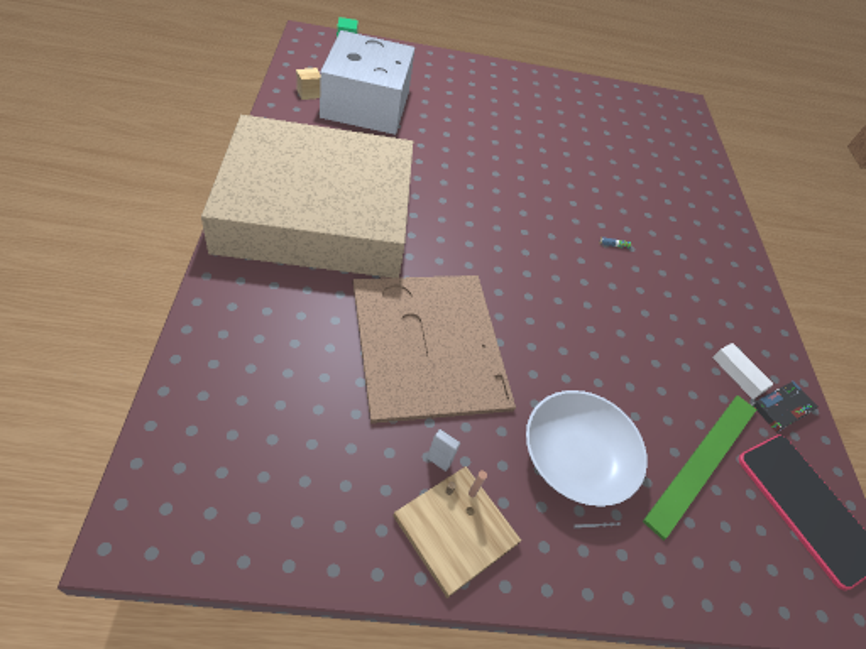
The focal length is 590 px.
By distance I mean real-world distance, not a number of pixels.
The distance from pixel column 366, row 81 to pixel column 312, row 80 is 11.3 cm.
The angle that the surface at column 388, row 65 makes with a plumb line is 88°.
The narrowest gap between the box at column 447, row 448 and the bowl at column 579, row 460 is 7.6 cm.
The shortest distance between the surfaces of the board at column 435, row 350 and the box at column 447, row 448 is 3.9 cm.
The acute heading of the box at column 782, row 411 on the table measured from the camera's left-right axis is 29°.
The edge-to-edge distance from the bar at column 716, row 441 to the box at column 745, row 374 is 1.5 cm.
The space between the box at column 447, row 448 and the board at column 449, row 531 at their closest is 0.9 cm.
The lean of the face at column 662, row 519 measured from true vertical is 89°.
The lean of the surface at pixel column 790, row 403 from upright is 90°.
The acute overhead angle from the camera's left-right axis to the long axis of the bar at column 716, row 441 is 46°.
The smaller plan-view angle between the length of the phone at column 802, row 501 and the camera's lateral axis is 64°.
